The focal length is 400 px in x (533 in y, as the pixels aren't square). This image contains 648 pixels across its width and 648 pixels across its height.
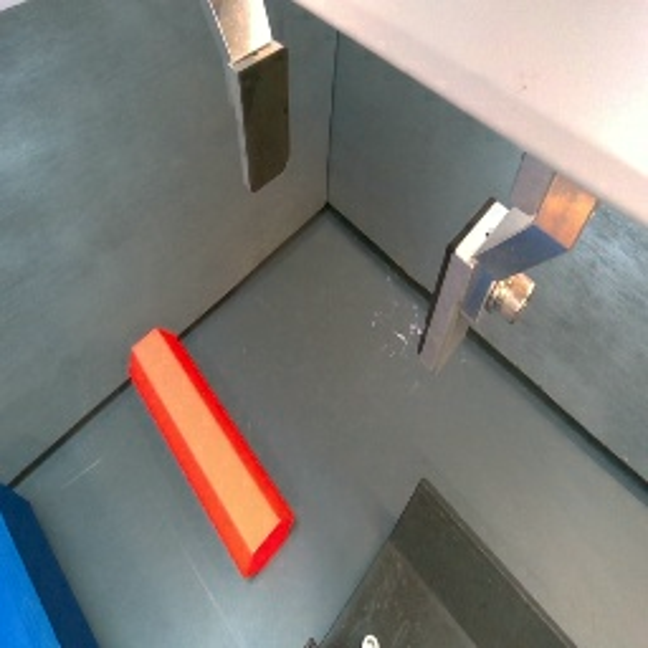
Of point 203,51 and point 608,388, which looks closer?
point 608,388

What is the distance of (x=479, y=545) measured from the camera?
232 millimetres

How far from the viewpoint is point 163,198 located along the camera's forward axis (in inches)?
12.73

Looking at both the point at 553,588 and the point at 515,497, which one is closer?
the point at 553,588

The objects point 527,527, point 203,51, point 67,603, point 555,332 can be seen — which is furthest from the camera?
point 203,51

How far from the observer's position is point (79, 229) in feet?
0.965

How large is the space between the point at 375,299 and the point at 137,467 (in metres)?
0.221

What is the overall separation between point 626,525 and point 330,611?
208mm

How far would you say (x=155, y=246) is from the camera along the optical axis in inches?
12.68

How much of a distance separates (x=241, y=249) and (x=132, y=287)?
0.096 metres

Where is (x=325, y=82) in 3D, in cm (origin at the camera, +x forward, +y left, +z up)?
(39.5, -0.9, 18.4)

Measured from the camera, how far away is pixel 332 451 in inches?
11.69

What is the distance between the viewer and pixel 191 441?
263 mm

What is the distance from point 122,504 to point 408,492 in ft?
0.669

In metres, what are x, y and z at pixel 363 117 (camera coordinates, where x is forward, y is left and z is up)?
(0.385, -0.046, 0.153)

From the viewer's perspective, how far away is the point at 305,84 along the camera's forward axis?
0.384 meters

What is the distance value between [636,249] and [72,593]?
1.377 feet

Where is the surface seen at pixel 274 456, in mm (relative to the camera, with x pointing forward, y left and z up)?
(296, 31, -73)

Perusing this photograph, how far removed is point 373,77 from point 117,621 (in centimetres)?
39.0

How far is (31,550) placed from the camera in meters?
0.236

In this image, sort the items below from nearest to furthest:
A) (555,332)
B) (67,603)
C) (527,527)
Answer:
(67,603) → (527,527) → (555,332)

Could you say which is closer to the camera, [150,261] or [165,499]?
[165,499]

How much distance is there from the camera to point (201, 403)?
27.5 centimetres
